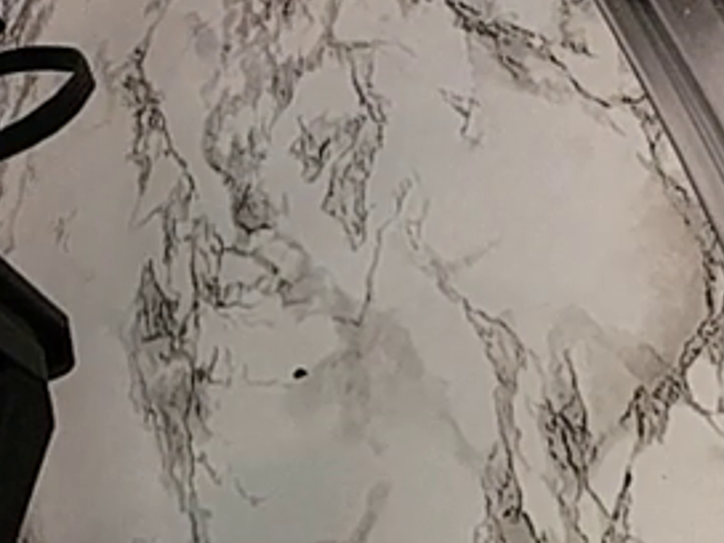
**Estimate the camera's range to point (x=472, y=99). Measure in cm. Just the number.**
34.5

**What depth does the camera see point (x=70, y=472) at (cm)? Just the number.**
34.8

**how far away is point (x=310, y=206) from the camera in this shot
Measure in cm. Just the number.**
35.5

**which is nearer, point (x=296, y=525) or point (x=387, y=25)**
point (x=296, y=525)

